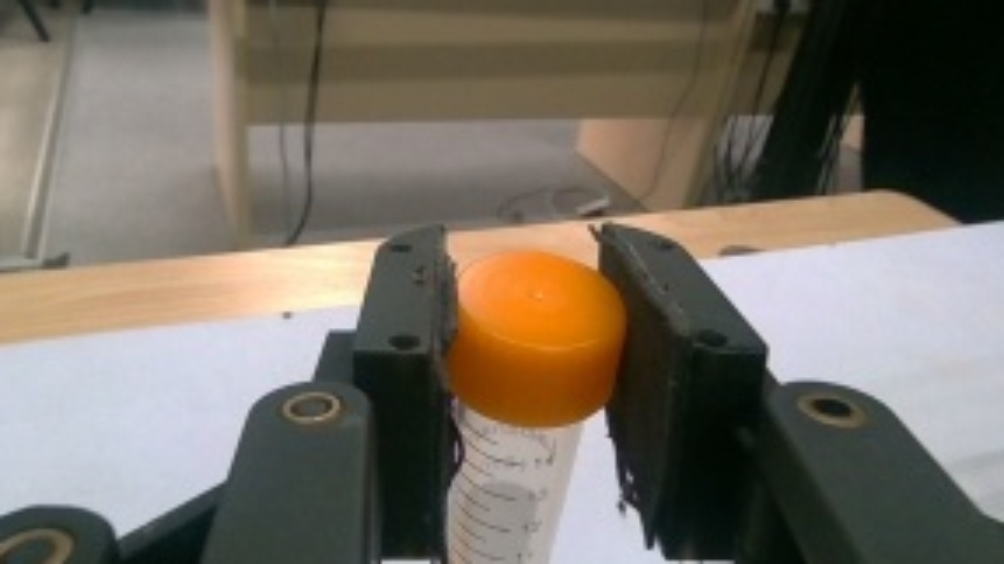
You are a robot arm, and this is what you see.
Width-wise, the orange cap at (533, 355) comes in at 2cm.
